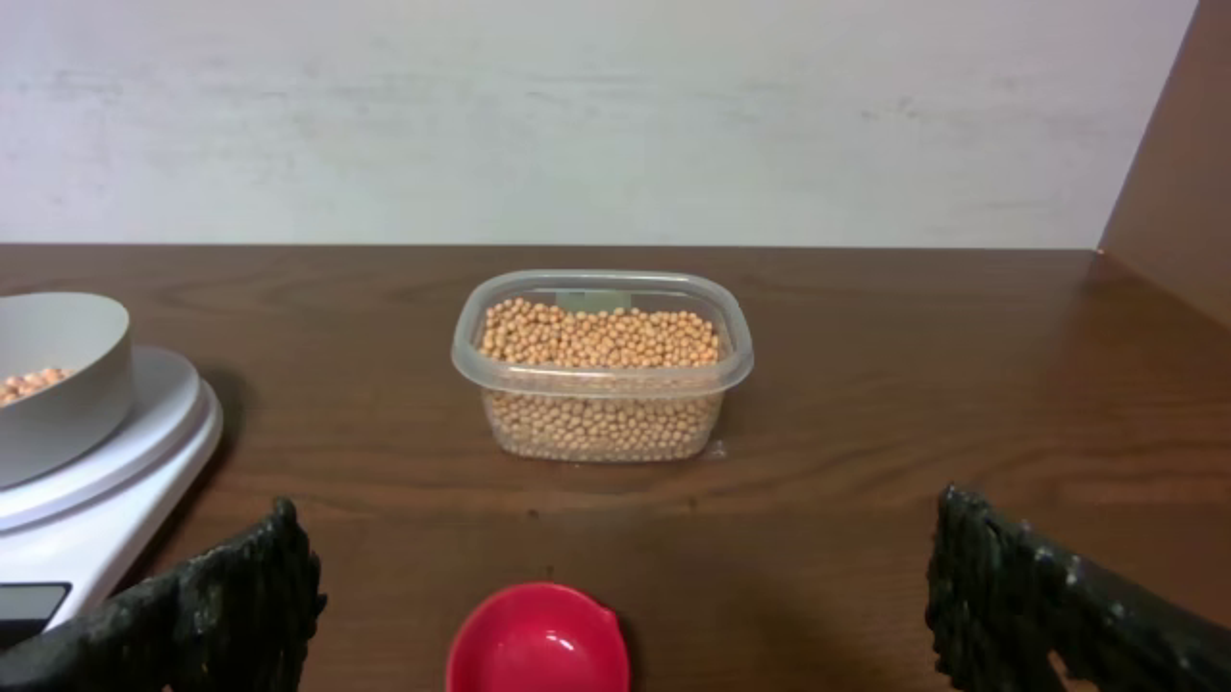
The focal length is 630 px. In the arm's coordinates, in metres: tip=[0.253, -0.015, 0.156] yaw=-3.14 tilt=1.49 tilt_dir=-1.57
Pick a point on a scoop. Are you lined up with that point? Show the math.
Scoop: pixel (541, 642)
Going straight down, the gripper lands: below the picture
Offset right in the picture ≈ -0.025 m
Offset up in the picture ≈ 0.086 m
Picture right, in the arm's axes = (cos(yaw), sin(yaw)) = (cos(-3.14), sin(-3.14)) = (-1.000, -0.002)
Picture up, in the arm's axes = (-sin(yaw), cos(yaw)) = (0.002, -1.000)
Move = offset right × picture right + offset up × picture up = -0.025 × (-1.000, -0.002) + 0.086 × (0.002, -1.000) = (0.025, -0.086) m
New position = tip + move = (0.253, -0.015) + (0.025, -0.086) = (0.278, -0.101) m
Length of the move = √(0.025² + (-0.086)²) = 0.090 m
Lined up (within 0.02 m)? 0.090 ≥ 0.02, so no
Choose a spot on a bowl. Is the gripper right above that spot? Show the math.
Bowl: pixel (62, 327)
Going straight down, the gripper lands: below the picture
Offset right in the picture ≈ -0.291 m
Offset up in the picture ≈ 0.219 m
Picture right, in the arm's axes = (cos(yaw), sin(yaw)) = (cos(-3.14), sin(-3.14)) = (-1.000, -0.002)
Picture up, in the arm's axes = (-sin(yaw), cos(yaw)) = (0.002, -1.000)
Move = offset right × picture right + offset up × picture up = -0.291 × (-1.000, -0.002) + 0.219 × (0.002, -1.000) = (0.291, -0.218) m
New position = tip + move = (0.253, -0.015) + (0.291, -0.218) = (0.544, -0.233) m
Length of the move = √(0.291² + (-0.218)²) = 0.364 m
Lined up (within 0.02 m)? 0.364 ≥ 0.02, so no
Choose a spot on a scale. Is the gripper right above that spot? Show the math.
Scale: pixel (83, 516)
Going straight down, the gripper lands: below the picture
Offset right in the picture ≈ -0.238 m
Offset up in the picture ≈ 0.137 m
Picture right, in the arm's axes = (cos(yaw), sin(yaw)) = (cos(-3.14), sin(-3.14)) = (-1.000, -0.002)
Picture up, in the arm's axes = (-sin(yaw), cos(yaw)) = (0.002, -1.000)
Move = offset right × picture right + offset up × picture up = -0.238 × (-1.000, -0.002) + 0.137 × (0.002, -1.000) = (0.238, -0.137) m
New position = tip + move = (0.253, -0.015) + (0.238, -0.137) = (0.491, -0.152) m
Length of the move = √(0.238² + (-0.137)²) = 0.275 m
Lined up (within 0.02 m)? 0.275 ≥ 0.02, so no
